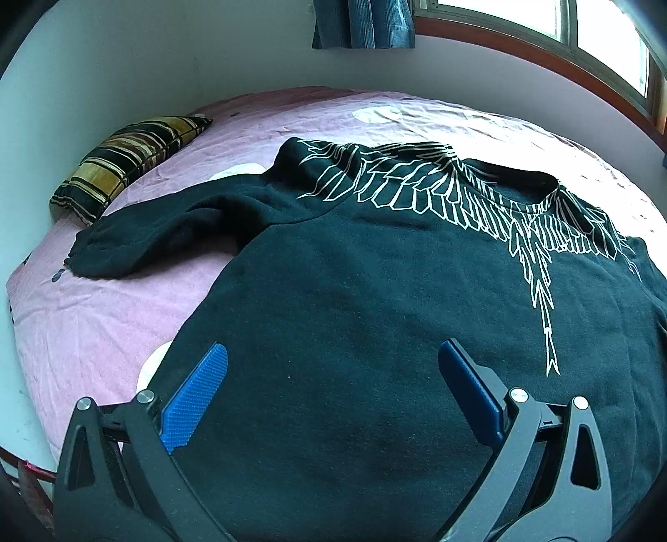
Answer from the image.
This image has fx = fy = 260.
How far off is the black sweatshirt at (375, 284) from whoever took this picture?
Answer: 0.188 meters
What depth would a depth sensor at the camera report for the spot at (232, 409)?
Answer: 0.132 meters
is the spot at (467, 241) closer than 0.3 meters to the camera
Yes or no?
Answer: Yes
0.3 meters: is the spot at (294, 391) farther than that from the camera? Yes or no?
Answer: No
I want to know how far the spot at (467, 241) is from the black sweatshirt at (375, 284).
Answer: 0.104 meters
Okay, the spot at (293, 397) versus the spot at (218, 189): which one's closer to the camera?
Answer: The spot at (293, 397)
